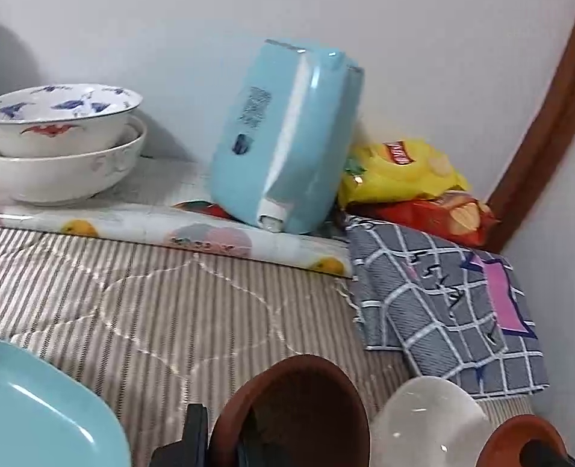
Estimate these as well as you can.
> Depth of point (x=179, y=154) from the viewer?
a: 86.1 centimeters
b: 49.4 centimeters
b
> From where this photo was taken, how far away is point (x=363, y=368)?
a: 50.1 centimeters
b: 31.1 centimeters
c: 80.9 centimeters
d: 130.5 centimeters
b
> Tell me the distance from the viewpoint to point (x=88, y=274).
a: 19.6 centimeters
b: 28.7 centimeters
b
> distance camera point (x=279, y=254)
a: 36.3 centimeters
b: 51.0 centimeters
a
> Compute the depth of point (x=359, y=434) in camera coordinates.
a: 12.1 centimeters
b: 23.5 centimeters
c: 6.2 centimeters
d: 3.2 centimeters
a
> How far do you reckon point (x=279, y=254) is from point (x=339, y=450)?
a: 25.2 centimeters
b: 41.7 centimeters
a
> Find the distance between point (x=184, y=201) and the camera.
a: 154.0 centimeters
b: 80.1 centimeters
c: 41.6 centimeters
c
